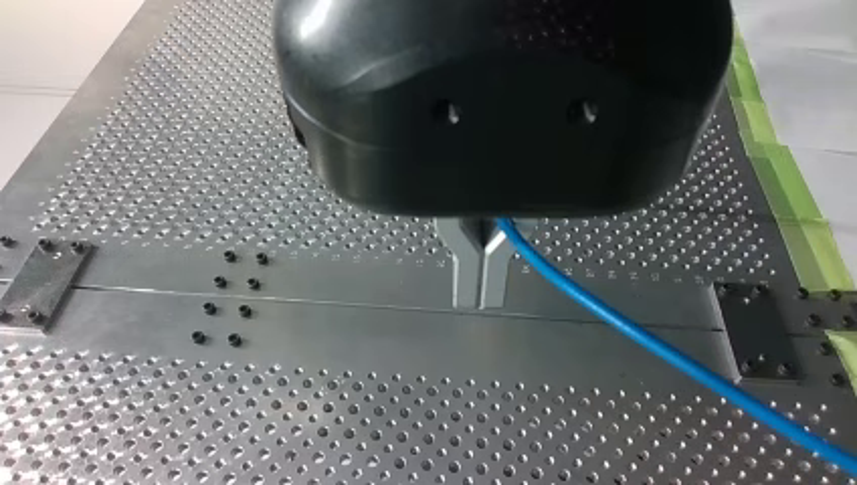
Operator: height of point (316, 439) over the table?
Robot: Approximately 0.000 meters.
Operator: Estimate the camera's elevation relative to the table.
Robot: Approximately 0.439 meters.
